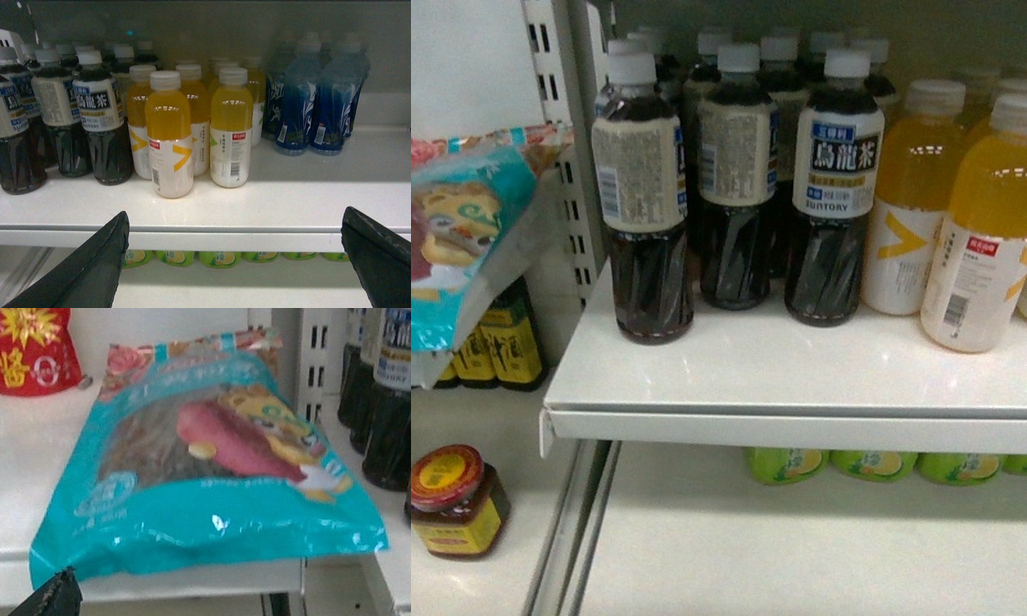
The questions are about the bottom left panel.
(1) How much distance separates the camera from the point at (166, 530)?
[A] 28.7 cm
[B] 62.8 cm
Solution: A
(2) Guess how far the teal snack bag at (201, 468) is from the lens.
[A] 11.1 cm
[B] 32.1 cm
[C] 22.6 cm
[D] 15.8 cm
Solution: B
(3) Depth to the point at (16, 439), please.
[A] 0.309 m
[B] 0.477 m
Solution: B
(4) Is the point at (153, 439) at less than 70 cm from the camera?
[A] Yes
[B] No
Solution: A
